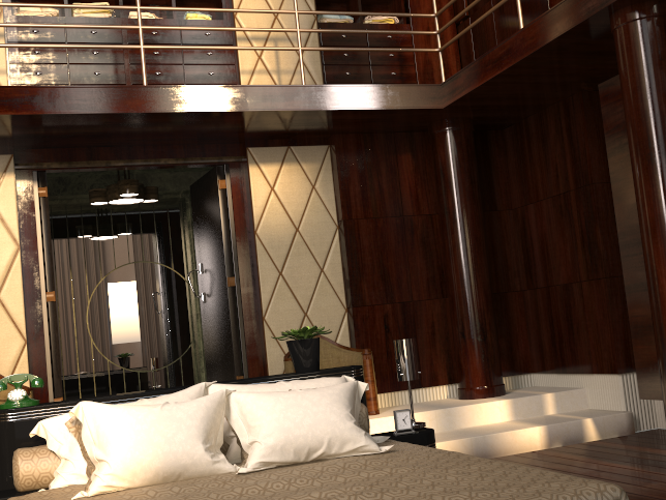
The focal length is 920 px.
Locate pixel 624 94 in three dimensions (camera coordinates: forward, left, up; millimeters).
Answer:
(4356, -1402, 747)

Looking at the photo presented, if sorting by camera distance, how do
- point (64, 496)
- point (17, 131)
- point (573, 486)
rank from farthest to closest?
point (17, 131) → point (64, 496) → point (573, 486)

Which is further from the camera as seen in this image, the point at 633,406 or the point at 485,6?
the point at 485,6

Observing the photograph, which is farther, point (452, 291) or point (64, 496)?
point (452, 291)

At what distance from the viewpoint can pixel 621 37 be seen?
434cm

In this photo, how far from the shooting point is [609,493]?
2.20m

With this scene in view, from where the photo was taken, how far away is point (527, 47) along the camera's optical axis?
495 cm

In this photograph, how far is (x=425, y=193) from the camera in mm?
6590

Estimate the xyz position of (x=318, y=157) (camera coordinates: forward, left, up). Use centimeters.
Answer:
(647, 10, 65)

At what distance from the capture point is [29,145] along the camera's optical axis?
5.90m

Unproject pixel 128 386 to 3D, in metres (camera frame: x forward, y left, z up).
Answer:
(7.76, 1.70, -1.14)

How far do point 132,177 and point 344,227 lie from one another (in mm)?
2199

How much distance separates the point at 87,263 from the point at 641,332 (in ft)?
15.4

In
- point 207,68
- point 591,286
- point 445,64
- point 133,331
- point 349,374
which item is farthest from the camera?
point 133,331

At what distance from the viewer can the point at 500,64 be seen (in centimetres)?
525

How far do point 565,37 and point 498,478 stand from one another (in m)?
2.91

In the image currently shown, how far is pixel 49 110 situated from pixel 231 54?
1.60 m

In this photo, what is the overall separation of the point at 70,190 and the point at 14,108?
2374 mm

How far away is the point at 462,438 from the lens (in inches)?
208

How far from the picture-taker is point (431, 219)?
659 cm

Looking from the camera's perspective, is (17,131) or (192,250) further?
(192,250)

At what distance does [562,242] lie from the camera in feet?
20.3

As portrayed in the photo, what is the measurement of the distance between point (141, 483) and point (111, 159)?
11.6 ft
